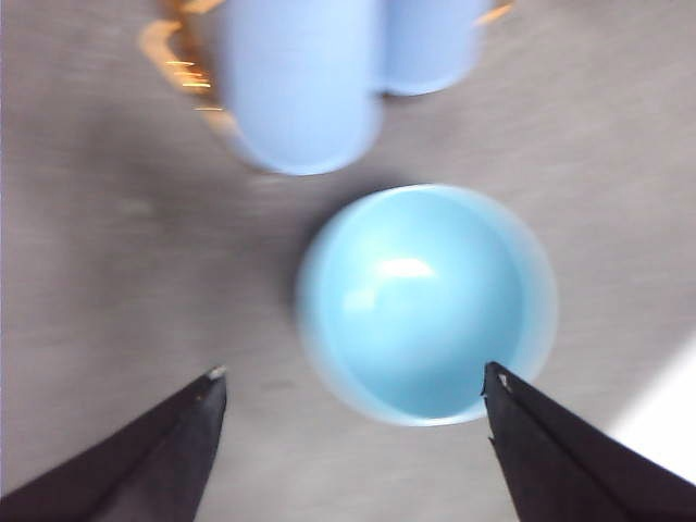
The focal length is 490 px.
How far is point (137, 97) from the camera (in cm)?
32.6
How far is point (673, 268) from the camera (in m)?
0.33
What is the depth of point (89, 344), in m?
0.28
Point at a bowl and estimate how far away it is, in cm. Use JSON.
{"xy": [426, 285], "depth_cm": 30.7}
